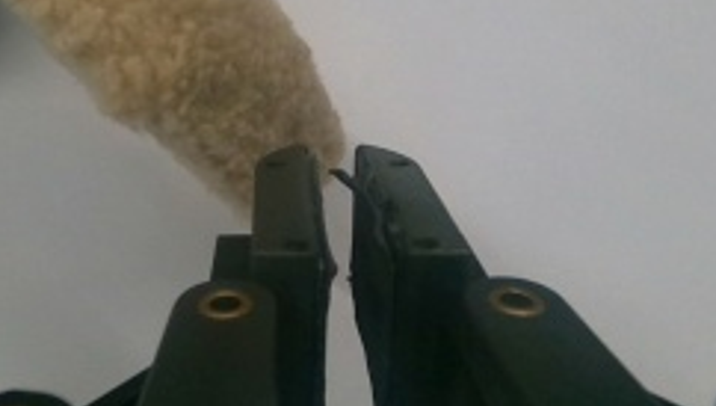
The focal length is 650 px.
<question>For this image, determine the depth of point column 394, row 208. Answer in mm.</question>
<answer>88 mm</answer>
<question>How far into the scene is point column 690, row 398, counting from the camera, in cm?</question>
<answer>19.1 cm</answer>
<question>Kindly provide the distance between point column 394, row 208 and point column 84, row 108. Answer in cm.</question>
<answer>15.3 cm</answer>
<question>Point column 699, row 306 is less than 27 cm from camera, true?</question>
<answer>yes</answer>
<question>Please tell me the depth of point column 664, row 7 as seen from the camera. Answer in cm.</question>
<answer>25.7 cm</answer>
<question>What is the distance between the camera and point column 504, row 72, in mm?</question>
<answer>233 mm</answer>
